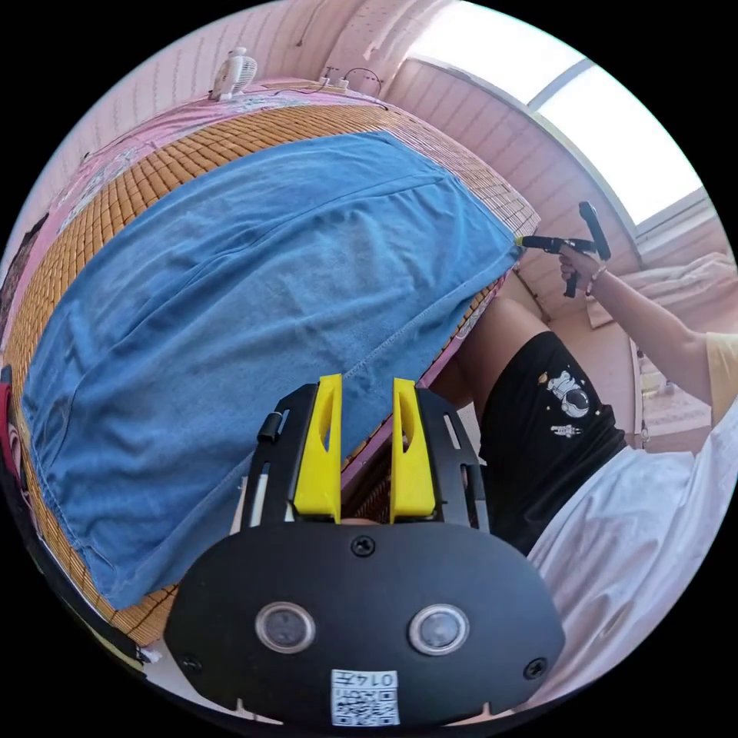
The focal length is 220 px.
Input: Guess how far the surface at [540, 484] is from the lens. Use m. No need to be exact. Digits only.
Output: 0.24
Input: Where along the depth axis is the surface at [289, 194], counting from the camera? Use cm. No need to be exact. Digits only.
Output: 29
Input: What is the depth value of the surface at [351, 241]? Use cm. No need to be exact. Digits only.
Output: 29
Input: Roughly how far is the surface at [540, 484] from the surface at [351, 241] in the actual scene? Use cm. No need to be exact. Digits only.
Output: 46
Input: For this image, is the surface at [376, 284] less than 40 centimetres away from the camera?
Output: yes
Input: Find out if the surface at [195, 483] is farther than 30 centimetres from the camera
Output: no
